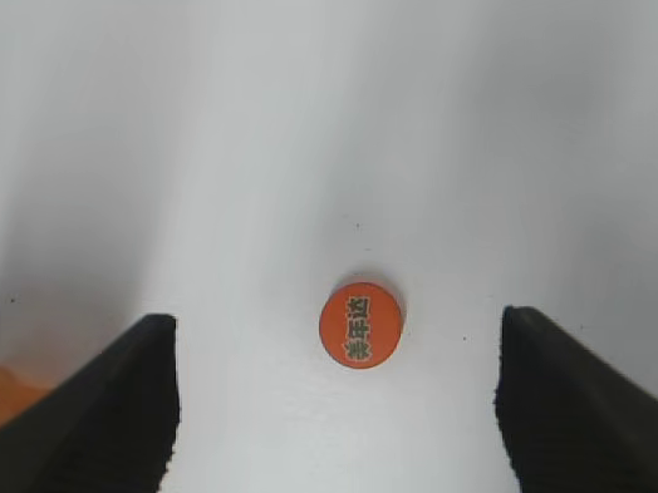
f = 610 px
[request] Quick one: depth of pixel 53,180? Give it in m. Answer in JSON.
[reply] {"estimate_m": 0.234}
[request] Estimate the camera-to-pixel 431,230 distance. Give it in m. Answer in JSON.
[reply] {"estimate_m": 0.216}
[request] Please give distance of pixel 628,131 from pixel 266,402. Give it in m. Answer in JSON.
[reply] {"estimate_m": 0.157}
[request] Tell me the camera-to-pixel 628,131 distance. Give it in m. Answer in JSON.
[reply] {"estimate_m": 0.206}
